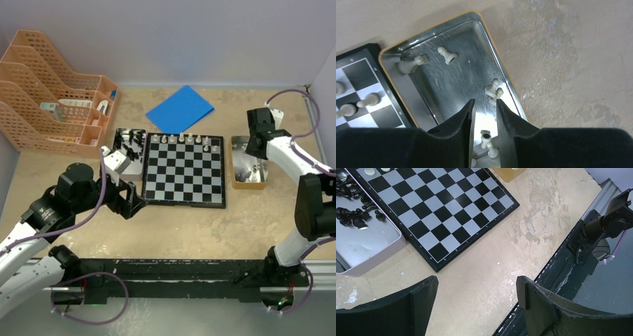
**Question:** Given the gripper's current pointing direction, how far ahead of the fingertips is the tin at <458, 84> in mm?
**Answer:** 54 mm

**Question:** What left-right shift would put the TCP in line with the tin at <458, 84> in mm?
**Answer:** 38 mm to the left

